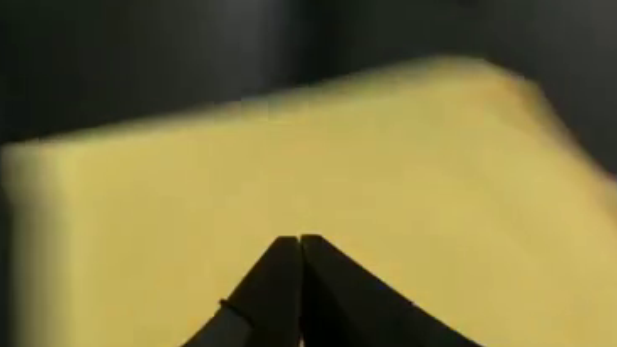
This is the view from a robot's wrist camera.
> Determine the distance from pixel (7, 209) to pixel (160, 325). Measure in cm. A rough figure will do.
I'd say 8 centimeters.
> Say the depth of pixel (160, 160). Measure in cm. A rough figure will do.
The camera is 21 centimeters from pixel (160, 160).
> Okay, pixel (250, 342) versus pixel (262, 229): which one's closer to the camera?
That would be pixel (250, 342).
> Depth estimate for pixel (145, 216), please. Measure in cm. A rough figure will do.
Approximately 19 centimeters.
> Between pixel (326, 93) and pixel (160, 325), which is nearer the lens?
Pixel (160, 325) is nearer.
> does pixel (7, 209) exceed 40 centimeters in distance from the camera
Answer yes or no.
no
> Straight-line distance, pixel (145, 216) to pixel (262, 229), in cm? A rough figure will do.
It's about 4 centimeters.
